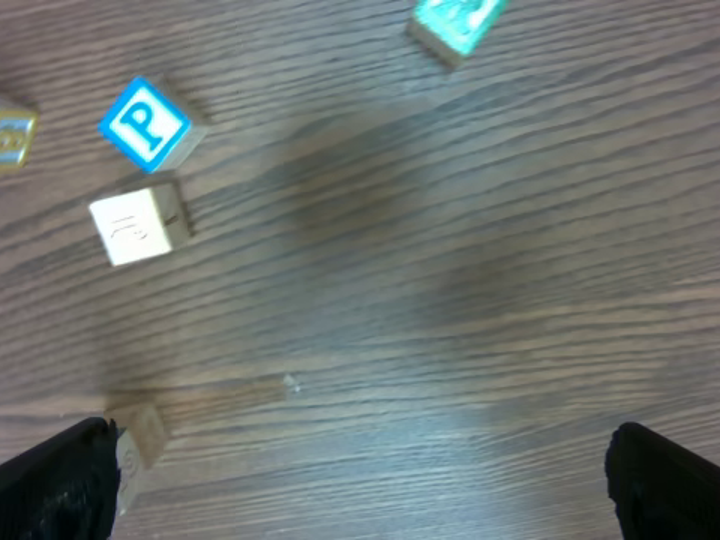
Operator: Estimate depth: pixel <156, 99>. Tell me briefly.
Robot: Maybe 20.7 cm.
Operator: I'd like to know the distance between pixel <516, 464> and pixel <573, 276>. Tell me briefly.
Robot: The distance is about 11.9 cm.
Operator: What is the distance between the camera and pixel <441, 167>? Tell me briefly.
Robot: I'd say 24.1 cm.
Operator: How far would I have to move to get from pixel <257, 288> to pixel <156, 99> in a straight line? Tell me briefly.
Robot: approx 10.3 cm
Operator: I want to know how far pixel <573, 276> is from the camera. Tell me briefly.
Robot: Roughly 25.4 cm.
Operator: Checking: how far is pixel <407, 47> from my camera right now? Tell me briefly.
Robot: It's 22.7 cm away.
